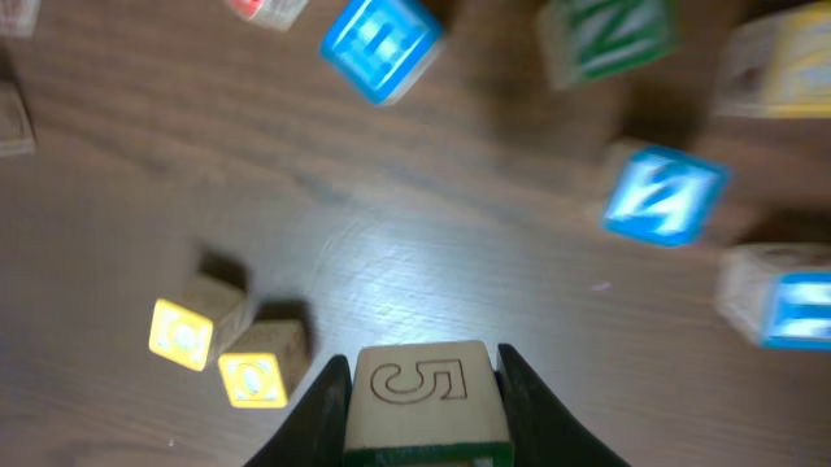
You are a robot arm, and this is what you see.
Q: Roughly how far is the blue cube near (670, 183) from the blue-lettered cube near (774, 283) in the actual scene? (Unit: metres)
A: 0.054 m
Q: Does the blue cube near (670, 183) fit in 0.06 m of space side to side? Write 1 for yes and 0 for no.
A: 1
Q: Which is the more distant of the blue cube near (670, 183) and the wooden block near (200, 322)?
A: The wooden block
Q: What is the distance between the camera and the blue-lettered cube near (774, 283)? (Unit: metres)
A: 0.147 m
